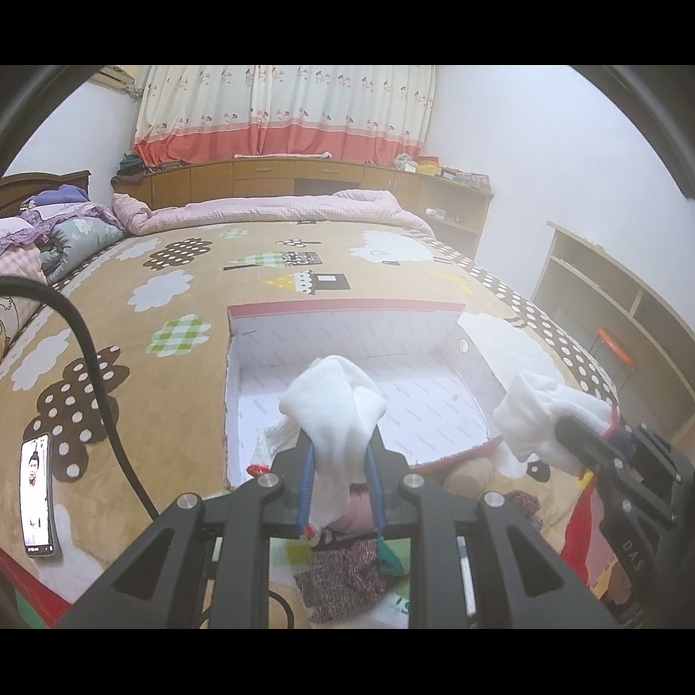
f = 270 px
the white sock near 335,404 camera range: 105 mm.
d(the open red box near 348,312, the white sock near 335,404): 187 mm.
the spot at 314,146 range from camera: 1890 mm.
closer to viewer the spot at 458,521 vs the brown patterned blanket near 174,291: The spot at 458,521.
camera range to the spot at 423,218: 1965 mm.
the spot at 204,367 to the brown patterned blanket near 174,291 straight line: 282 mm.
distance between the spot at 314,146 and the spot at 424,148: 1197 mm.
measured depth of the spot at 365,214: 984 mm.
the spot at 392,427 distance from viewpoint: 267 mm.
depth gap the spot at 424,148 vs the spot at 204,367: 1756 mm.
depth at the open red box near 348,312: 279 mm.
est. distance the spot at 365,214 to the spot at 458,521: 1140 mm.
